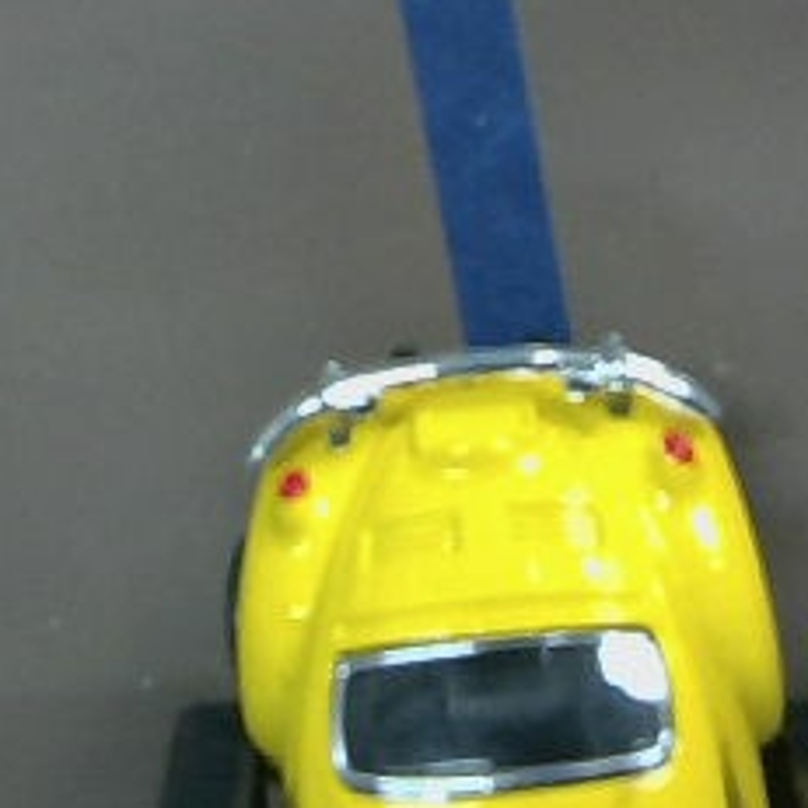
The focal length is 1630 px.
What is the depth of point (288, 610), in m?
0.136
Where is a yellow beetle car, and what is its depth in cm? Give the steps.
Location: (505, 610)
Edges: (244, 704), (782, 694)
Size in pixels = sqrt((782 - 244)^2 + (704 - 694)^2) = 538 px
Real size: about 4.5 cm
Depth = focal length * real size / size in pixels = 1630 * 4.5 / 538 = 13.6 cm
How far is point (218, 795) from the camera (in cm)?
13.3
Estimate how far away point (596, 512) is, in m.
0.134
